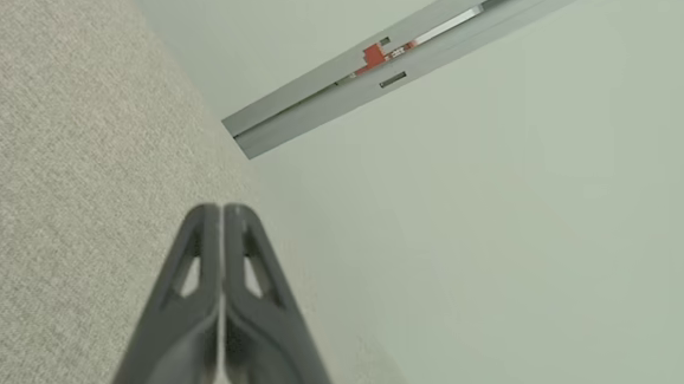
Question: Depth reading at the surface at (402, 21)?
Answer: Around 741 mm.

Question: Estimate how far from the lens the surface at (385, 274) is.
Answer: 969 mm from the camera.

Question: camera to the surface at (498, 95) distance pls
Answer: Close to 809 mm.

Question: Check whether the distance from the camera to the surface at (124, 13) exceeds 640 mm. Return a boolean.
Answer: false

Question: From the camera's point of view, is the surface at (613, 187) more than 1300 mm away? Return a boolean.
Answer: false

